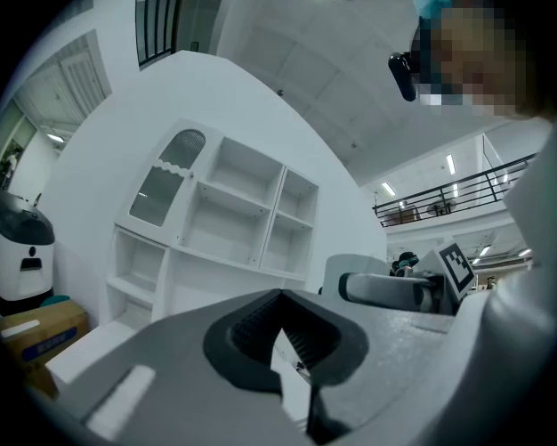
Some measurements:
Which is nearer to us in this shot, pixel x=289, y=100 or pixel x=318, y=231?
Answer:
Pixel x=318, y=231
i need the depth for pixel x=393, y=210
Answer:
Approx. 332 cm
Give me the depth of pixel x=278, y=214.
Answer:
Approx. 73 cm
